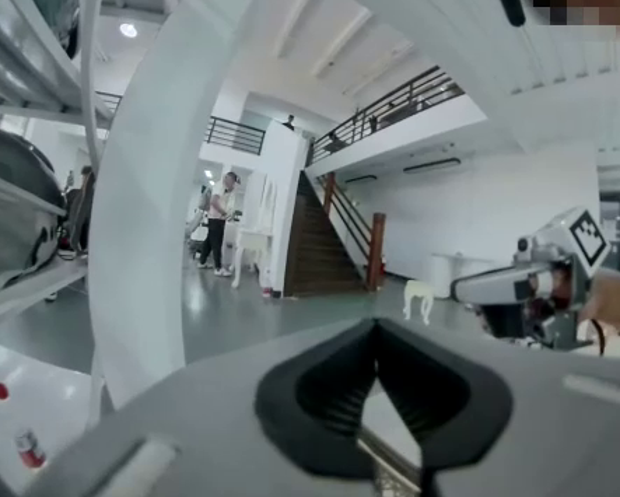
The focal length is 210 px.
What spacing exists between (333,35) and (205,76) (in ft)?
20.912

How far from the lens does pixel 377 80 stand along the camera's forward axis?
208.07 inches

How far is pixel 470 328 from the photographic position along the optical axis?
1.933m

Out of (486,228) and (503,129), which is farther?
(486,228)

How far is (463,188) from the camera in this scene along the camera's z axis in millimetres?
3007

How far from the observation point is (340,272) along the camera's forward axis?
3534 millimetres

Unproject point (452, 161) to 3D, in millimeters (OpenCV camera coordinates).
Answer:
(2284, -1402, 2707)

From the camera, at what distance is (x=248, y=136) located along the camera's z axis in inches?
235.40

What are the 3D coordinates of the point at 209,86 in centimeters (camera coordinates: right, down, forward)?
(-32.1, -44.8, 50.5)

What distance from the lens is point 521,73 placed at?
91.3 cm

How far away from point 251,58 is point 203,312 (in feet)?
23.986

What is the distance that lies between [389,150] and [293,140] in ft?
5.330

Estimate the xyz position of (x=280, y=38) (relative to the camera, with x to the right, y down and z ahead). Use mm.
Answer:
(-1271, -5934, 4496)

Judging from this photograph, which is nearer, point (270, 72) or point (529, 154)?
point (529, 154)

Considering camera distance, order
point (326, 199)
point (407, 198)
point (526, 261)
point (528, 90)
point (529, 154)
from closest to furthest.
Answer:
1. point (526, 261)
2. point (528, 90)
3. point (529, 154)
4. point (407, 198)
5. point (326, 199)

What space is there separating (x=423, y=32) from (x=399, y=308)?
300.4cm

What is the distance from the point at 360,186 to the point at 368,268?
315.8 centimetres

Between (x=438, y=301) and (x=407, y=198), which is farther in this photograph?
(x=407, y=198)

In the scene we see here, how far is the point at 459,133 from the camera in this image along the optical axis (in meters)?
2.049

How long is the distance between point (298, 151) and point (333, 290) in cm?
204.3

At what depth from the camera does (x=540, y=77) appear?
80.9 cm

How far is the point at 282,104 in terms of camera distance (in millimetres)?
6176

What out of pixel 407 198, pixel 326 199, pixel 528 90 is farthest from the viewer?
pixel 326 199
